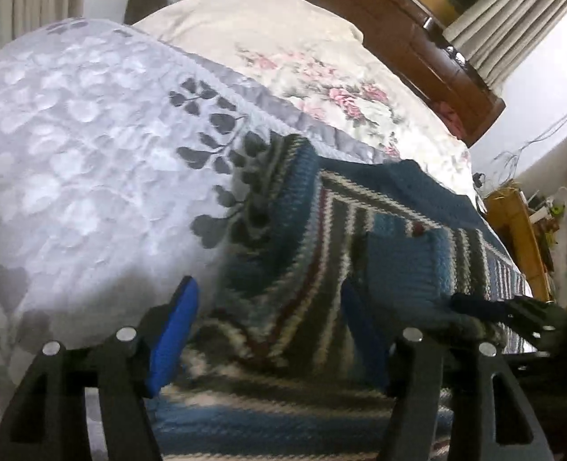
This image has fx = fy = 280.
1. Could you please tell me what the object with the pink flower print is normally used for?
It is normally used for resting your head on in bed.
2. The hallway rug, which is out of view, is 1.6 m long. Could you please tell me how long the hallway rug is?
1.6 m
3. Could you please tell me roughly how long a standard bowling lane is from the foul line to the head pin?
About 18.3 metres (60 feet)
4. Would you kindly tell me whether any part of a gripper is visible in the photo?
Yes, it is.
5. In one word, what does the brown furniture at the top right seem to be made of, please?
Wood
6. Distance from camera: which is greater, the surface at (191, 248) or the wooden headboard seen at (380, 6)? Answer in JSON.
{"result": "wooden headboard seen at (380, 6)"}
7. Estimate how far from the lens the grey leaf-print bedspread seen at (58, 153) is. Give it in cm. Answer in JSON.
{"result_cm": 12.1}
